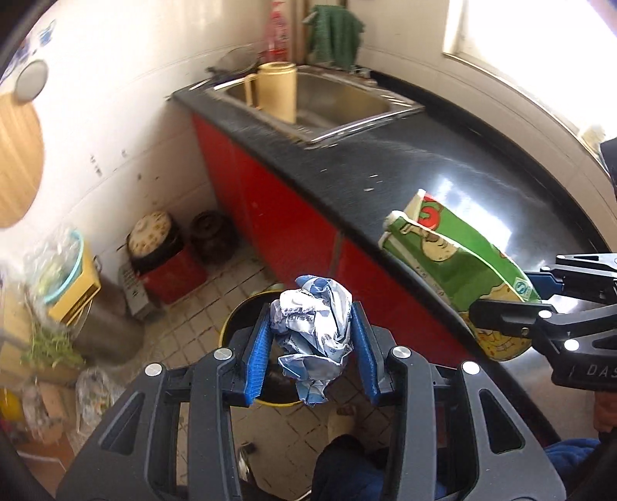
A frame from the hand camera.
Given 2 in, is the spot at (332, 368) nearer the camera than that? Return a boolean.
False
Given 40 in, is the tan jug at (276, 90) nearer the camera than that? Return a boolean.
True
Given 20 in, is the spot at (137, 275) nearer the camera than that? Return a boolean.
False
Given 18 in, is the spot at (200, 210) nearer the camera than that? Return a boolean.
False
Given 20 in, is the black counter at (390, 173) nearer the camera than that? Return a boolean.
True
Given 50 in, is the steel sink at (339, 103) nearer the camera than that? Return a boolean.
True
